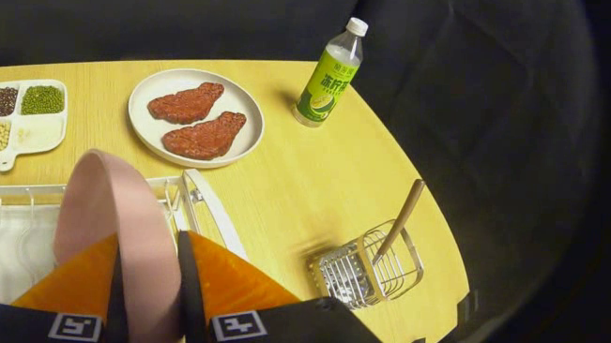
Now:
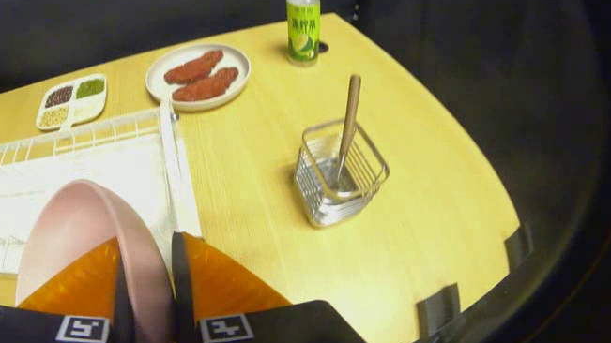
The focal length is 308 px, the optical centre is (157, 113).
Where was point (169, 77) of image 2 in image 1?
[156, 109]
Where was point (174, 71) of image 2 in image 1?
[162, 102]
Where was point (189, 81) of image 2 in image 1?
[183, 120]
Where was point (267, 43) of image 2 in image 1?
[268, 85]
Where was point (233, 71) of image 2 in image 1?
[239, 119]
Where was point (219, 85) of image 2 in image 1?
[223, 136]
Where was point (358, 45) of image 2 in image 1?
[360, 110]
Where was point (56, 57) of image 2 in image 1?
[1, 43]
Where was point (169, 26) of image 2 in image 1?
[149, 34]
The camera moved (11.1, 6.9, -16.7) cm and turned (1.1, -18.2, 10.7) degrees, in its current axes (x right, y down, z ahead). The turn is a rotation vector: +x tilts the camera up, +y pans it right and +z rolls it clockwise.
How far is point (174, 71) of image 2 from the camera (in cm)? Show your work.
Match in image 1: (162, 102)
Lens distortion: too large to triangulate
Depth ≈ 60.3 cm
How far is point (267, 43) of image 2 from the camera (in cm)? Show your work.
Match in image 1: (268, 85)
Lens distortion: too large to triangulate
Depth ≈ 63.9 cm
